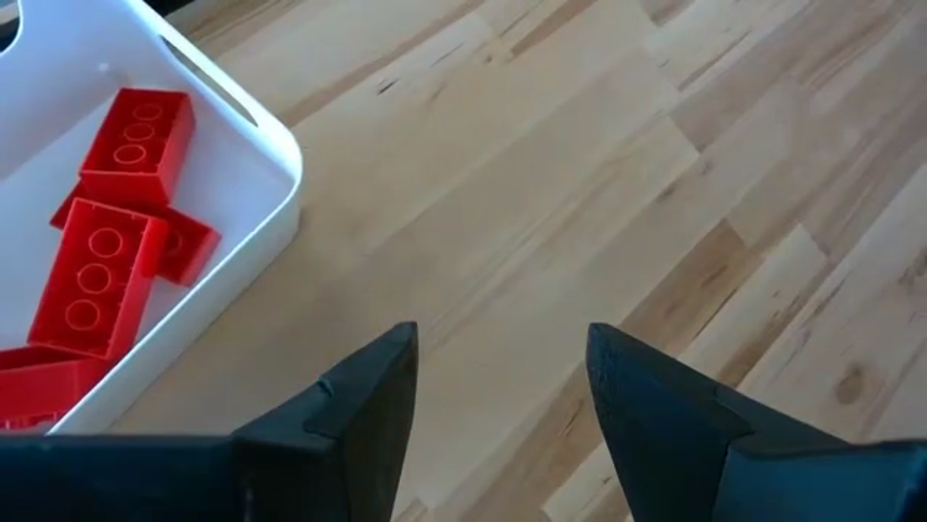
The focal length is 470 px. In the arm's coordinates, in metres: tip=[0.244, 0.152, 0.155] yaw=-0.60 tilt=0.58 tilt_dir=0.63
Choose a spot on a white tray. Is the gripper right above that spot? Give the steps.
White tray: at (89, 50)
Going straight down, the gripper lands at: (423, 354)
Offset right in the image ≈ -0.170 m
Offset up in the image ≈ 0.144 m
Image right, in the arm's axes = (cos(yaw), sin(yaw)) = (cos(-0.60), sin(-0.60)) = (0.825, -0.565)
Image up, in the arm's axes = (-sin(yaw), cos(yaw)) = (0.565, 0.825)
Move = offset right * image right + offset up * image up = -0.170 * (0.825, -0.565) + 0.144 * (0.565, 0.825) = (-0.059, 0.215) m
New position = tip + move = (0.244, 0.152) + (-0.059, 0.215) = (0.185, 0.367) m
Distance to move = sqrt((-0.059)^2 + 0.215^2) = 0.223 m
Lined up (within 0.02 m)? 0.223 >= 0.02, so no
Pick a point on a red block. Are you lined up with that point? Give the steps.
Red block: at (97, 289)
Going straight down, the gripper lands at: (423, 354)
Offset right in the image ≈ -0.150 m
Offset up in the image ≈ 0.027 m
Image right, in the arm's axes = (cos(yaw), sin(yaw)) = (cos(-0.60), sin(-0.60)) = (0.825, -0.565)
Image up, in the arm's axes = (-sin(yaw), cos(yaw)) = (0.565, 0.825)
Move = offset right * image right + offset up * image up = -0.150 * (0.825, -0.565) + 0.027 * (0.565, 0.825) = (-0.108, 0.107) m
New position = tip + move = (0.244, 0.152) + (-0.108, 0.107) = (0.136, 0.259) m
Distance to move = sqrt((-0.108)^2 + 0.107^2) = 0.152 m
Lined up (within 0.02 m)? 0.152 >= 0.02, so no
